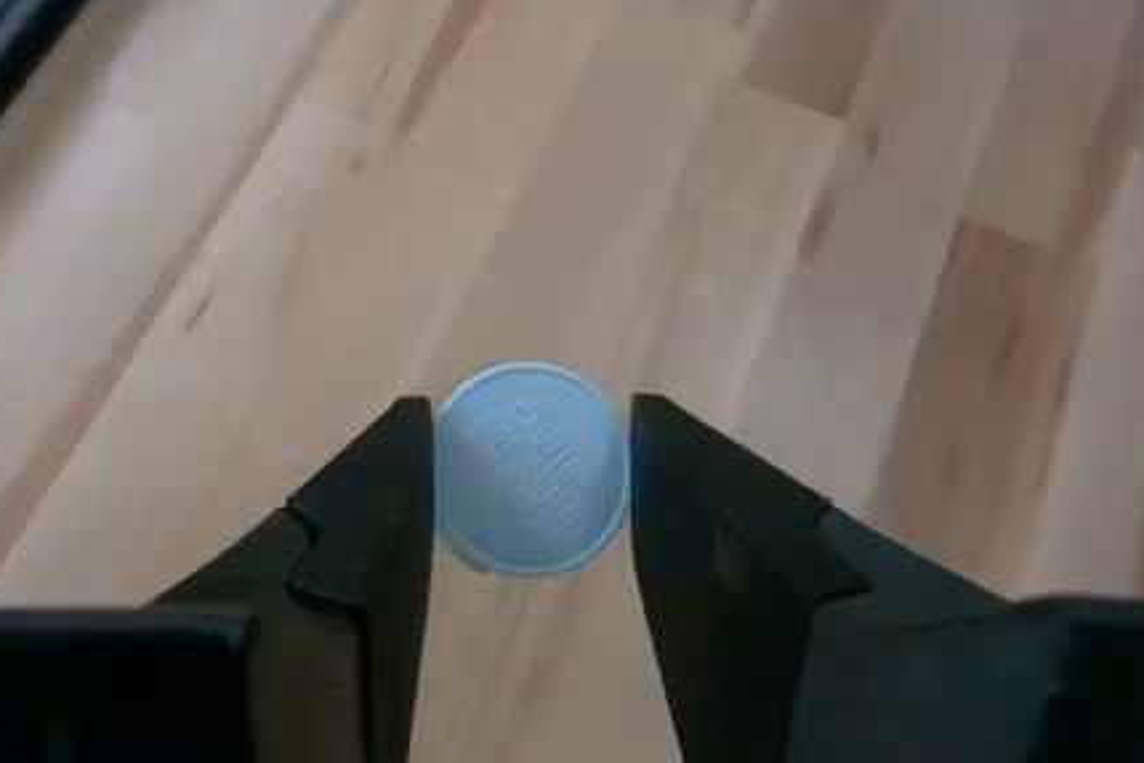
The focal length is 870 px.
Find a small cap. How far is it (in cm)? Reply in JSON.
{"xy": [533, 447], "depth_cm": 11.0}
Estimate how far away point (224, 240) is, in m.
0.300
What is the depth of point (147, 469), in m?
0.273
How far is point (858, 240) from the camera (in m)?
0.285
